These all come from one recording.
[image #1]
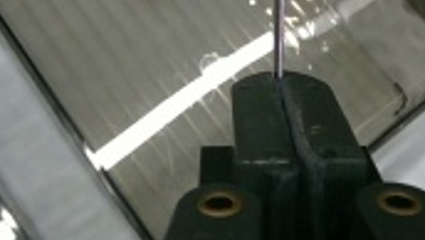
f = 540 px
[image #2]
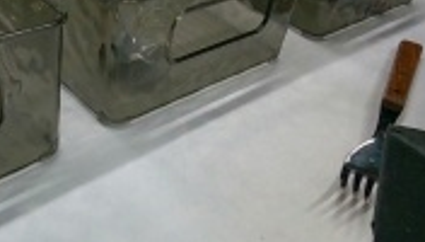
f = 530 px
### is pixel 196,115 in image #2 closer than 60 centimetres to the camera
yes

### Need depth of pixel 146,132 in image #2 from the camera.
28.5 centimetres

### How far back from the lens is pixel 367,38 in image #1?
26.9 centimetres

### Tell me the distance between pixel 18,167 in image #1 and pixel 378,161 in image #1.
16.6 centimetres

